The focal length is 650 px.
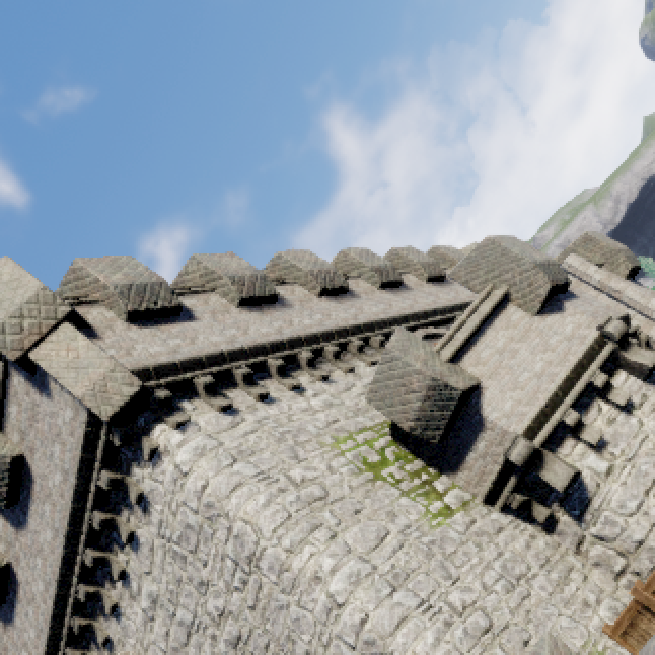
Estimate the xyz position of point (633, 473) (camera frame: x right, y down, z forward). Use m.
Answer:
(5.98, 2.84, 11.65)

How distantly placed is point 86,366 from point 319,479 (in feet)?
14.8

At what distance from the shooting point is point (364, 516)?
11231 mm

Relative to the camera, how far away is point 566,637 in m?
9.81

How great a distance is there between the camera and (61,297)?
14.2 metres

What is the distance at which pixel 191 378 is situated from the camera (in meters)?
13.1

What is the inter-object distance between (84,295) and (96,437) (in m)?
3.48

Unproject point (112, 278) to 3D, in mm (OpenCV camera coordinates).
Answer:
(-4198, -859, 14380)

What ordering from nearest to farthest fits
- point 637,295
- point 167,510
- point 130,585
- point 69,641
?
point 167,510
point 130,585
point 69,641
point 637,295

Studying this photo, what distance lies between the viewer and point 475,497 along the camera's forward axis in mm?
12767

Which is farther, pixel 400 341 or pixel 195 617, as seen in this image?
pixel 400 341

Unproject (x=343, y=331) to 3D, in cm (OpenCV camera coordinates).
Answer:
(51, 18, 1720)

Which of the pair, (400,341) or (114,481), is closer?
(114,481)

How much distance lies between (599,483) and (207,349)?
8.39 meters

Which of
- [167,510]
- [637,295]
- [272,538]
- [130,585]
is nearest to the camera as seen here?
[272,538]

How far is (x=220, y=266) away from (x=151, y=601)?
7912mm

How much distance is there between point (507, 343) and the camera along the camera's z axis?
1322 centimetres

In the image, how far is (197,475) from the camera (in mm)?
11501

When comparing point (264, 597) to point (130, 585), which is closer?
point (264, 597)

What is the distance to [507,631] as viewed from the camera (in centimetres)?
960

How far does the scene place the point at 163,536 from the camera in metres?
12.2

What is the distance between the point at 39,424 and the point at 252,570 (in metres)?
5.22

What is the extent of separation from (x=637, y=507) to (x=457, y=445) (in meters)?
3.77
